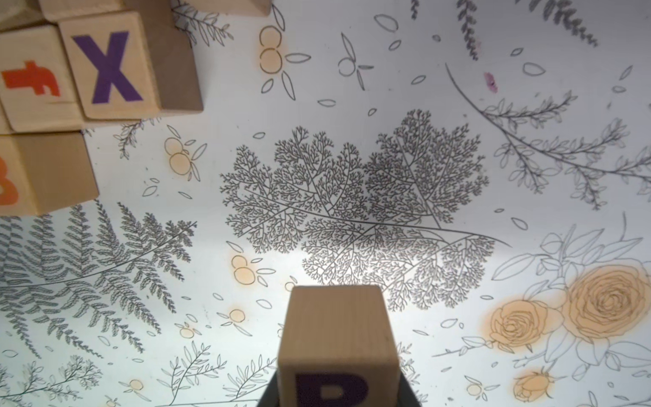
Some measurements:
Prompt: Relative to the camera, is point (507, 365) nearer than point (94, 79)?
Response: No.

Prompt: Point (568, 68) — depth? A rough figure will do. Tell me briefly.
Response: Somewhere near 4 in.

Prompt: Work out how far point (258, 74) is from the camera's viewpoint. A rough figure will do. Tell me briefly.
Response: 5 in or so.

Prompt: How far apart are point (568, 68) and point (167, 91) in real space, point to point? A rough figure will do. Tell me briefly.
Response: ~6 in

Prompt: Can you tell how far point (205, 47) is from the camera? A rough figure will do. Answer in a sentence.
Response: I'd say 5 in.

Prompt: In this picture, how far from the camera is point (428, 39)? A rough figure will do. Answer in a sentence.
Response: Point (428, 39) sits about 4 in away.

